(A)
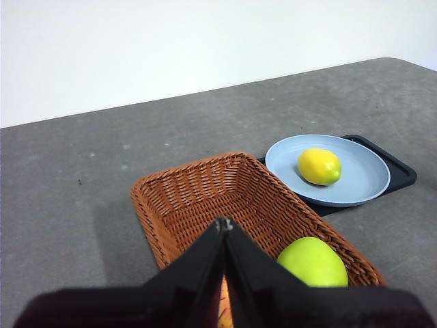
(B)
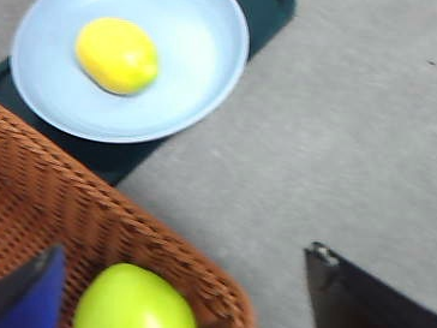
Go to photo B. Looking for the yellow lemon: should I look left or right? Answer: left
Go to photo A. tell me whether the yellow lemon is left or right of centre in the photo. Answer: right
